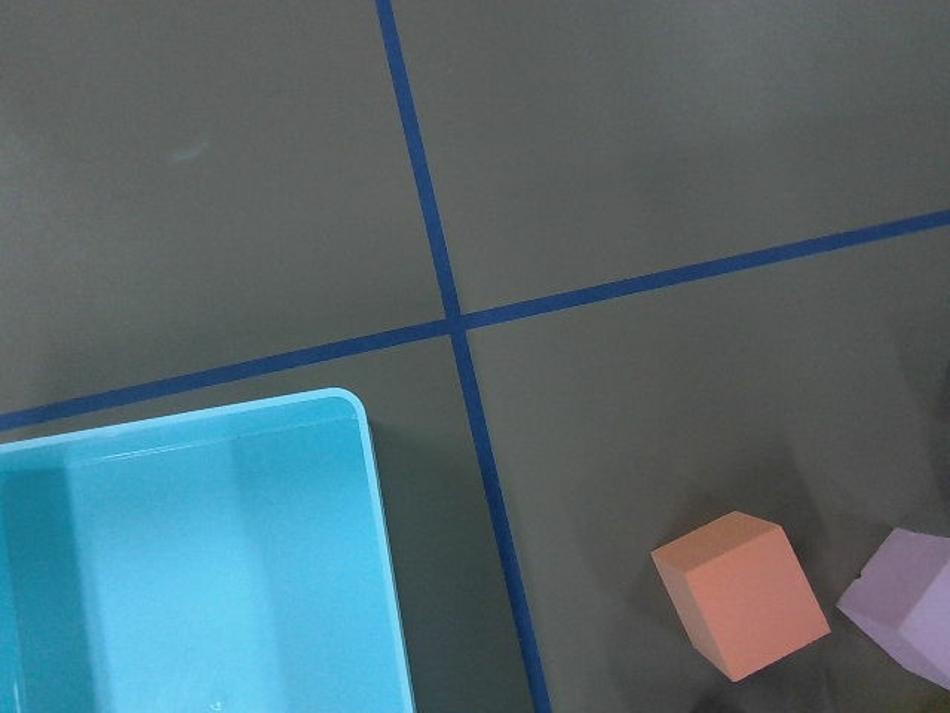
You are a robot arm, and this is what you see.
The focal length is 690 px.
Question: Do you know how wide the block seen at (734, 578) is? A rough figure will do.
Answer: about 0.08 m

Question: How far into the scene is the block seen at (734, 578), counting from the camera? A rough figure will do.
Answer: about 0.37 m

